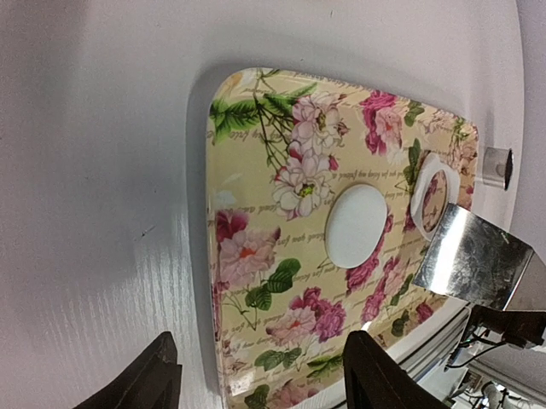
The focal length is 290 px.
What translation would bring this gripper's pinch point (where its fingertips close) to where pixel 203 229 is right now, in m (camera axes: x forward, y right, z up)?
(0.037, -0.029, 0.038)

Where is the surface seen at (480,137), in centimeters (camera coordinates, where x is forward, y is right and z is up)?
(29.8, 27.7, 8.0)

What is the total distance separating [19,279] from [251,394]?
156 millimetres

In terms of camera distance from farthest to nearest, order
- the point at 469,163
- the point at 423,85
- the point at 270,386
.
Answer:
the point at 469,163 > the point at 423,85 > the point at 270,386

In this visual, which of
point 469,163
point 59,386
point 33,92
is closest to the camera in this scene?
point 33,92

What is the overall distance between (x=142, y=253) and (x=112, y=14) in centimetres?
10.3

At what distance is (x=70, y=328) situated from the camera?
0.341 ft

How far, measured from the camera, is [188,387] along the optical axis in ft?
0.47

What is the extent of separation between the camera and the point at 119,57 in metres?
0.10

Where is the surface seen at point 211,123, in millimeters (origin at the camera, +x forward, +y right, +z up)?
(106, -21, 29)

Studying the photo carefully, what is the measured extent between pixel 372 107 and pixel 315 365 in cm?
18.8

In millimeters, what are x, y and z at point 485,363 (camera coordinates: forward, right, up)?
(518, 565, -423)

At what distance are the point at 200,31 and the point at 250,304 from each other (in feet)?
0.45

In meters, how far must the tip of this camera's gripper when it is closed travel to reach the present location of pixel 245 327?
0.06

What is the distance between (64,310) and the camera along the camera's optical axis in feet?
0.33

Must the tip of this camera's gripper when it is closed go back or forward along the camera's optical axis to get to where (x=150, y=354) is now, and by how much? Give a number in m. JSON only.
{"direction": "back", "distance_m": 0.019}

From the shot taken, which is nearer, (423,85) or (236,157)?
(236,157)

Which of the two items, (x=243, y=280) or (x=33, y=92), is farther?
(x=243, y=280)

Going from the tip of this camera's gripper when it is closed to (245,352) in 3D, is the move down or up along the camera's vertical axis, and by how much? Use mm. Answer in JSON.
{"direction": "down", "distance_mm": 38}

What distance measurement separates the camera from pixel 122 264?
4.47 inches

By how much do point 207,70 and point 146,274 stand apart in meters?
0.09

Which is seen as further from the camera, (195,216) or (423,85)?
(423,85)

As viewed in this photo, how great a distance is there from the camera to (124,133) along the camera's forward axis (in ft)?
0.34

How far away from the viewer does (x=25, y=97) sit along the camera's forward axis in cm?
8.0

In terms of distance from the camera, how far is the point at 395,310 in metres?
0.24

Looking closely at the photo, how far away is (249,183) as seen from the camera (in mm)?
134

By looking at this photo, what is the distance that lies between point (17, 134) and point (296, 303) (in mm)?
166
